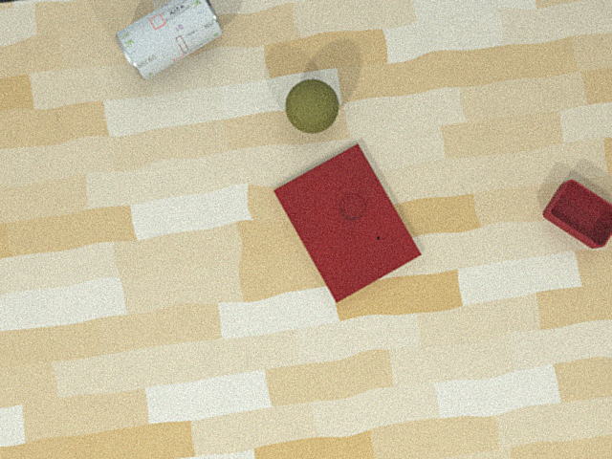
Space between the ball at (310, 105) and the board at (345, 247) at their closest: 36 mm
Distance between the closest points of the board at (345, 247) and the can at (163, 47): 200 mm
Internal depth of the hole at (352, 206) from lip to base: 4 mm
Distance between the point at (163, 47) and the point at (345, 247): 331 mm
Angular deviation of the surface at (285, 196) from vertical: 89°
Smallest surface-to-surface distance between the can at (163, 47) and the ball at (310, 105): 112 mm
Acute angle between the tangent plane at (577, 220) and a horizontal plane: 0°
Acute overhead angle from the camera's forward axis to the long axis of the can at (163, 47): 54°
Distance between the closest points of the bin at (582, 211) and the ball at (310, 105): 287 mm
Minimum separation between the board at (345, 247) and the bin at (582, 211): 163 mm
